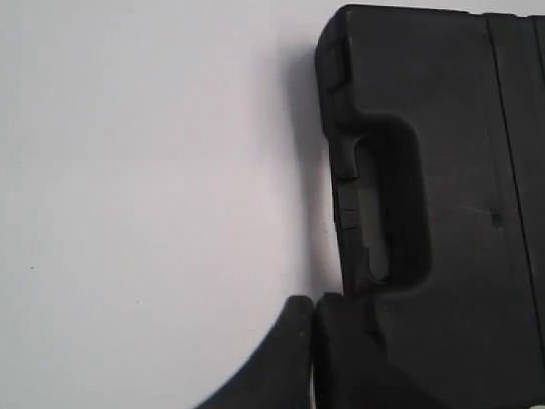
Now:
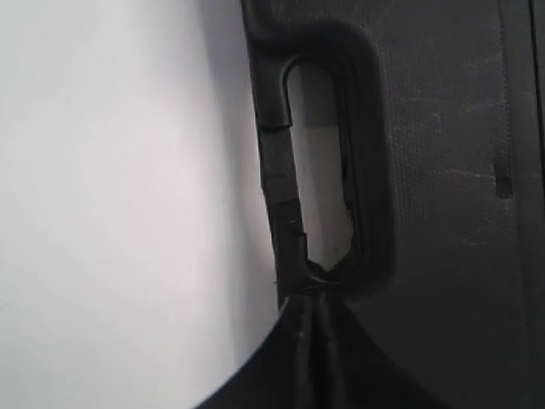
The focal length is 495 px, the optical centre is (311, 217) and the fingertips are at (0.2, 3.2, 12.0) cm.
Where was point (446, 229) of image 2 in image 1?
[463, 244]
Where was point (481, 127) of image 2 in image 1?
[480, 182]
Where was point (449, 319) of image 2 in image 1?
[467, 305]
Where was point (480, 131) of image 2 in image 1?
[480, 185]
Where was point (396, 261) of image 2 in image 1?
[431, 264]
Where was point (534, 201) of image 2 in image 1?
[515, 230]
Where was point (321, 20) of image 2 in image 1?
[383, 114]
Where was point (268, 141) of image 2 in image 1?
[342, 188]
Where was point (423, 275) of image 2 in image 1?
[449, 274]
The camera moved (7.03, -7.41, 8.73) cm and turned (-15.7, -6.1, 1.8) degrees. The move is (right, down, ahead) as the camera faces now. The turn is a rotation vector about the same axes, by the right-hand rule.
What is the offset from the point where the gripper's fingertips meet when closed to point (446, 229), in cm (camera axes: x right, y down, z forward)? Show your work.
In image 1: (463, 244)
Lens distortion: small
Corrected for the turn = (463, 244) rotated by (15.7, 6.1, -1.8) degrees = (526, 99)
Disparity in y = 99 - 229 = -130 px
Pixels from centre = 99 - 217 = -118 px
Depth = (focal length * move down - pixels from centre * move ahead) / disparity = (495 * (-7.41) - (-118) * 8.73) / (-130) = (-3667.95 - (-1030.14)) / (-130) = -2637.81 / (-130) = 20.3 cm
Right of the camera = (x - centre x) * depth / focal length = (446 - 311) * 20.3 / 495 = 5.5 cm
Down from the camera = (y - centre y) * depth / focal length = (229 - 217) * 20.3 / 495 = 0.5 cm
From the fingertips = (right, down, depth) - fingertips = (5.5, 0.5, 20.3) - (0.2, 3.2, 12.0) = (5.3, -2.7, 8.3) cm
Between the fingers? no
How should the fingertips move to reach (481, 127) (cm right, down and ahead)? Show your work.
In image 1: (480, 182)
Lens distortion: small
Corrected for the turn = (480, 182) rotated by (15.7, 6.1, -1.8) degrees = (551, 27)
Disparity in y = 27 - 127 = -100 px
Pixels from centre = 27 - 217 = -190 px
Depth = (focal length * move down - pixels from centre * move ahead) / disparity = (495 * (-7.41) - (-190) * 8.73) / (-100) = (-3667.95 - (-1658.7)) / (-100) = -2009.25 / (-100) = 20.1 cm
Right of the camera = (x - centre x) * depth / focal length = (481 - 311) * 20.1 / 495 = 6.9 cm
Down from the camera = (y - centre y) * depth / focal length = (127 - 217) * 20.1 / 495 = -3.7 cm
From the fingertips = (right, down, depth) - fingertips = (6.9, -3.7, 20.1) - (0.2, 3.2, 12.0) = (6.7, -6.9, 8.1) cm
Between the fingers? no
